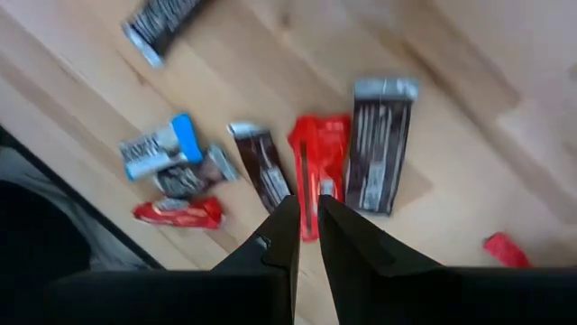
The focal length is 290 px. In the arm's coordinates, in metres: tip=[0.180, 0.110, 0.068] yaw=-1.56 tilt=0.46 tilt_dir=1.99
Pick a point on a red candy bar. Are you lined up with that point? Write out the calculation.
Red candy bar: pixel (175, 212)
Going straight down, the gripper lands at: (354, 140)
Gap right in the picture: about -0.129 m
Gap up in the picture: about -0.083 m
Picture right, in the arm's axes = (cos(yaw), sin(yaw)) = (cos(-1.56), sin(-1.56)) = (0.011, -1.000)
Picture up, in the arm's axes = (-sin(yaw), cos(yaw)) = (1.000, 0.011)
Move = gap right * picture right + gap up * picture up = -0.129 * (0.011, -1.000) + (-0.083) * (1.000, 0.011) = (-0.084, 0.128) m
New position = tip + move = (0.180, 0.110) + (-0.084, 0.128) = (0.096, 0.238) m
Length of the move = sqrt((-0.084)^2 + 0.128^2) = 0.153 m
Lined up (within 0.02 m)? 0.153 >= 0.02, so no
